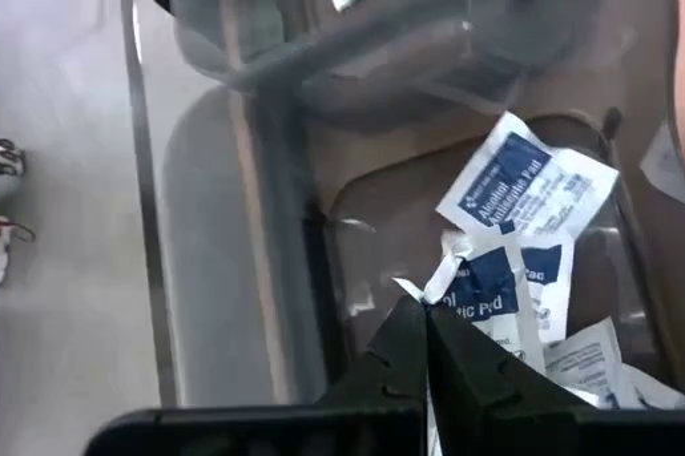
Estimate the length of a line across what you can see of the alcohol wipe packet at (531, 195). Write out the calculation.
True span ≈ 5.0 cm
Edge pixels: (469, 162), (586, 225)
Span in the image = √((586 − 469)² + (225 − 162)²) = 133 px
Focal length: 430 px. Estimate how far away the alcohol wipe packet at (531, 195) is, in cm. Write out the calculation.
Depth = focal length × true span / span in the image = 430 × 5.0 / 133 = 16.2 cm
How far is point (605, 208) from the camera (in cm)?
15.8
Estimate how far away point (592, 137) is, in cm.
16.2
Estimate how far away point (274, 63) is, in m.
0.12
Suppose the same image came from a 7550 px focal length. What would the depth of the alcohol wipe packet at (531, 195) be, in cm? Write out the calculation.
Depth = focal length × true span / span in the image = 7550 × 5.0 / 133 = 283.8 cm
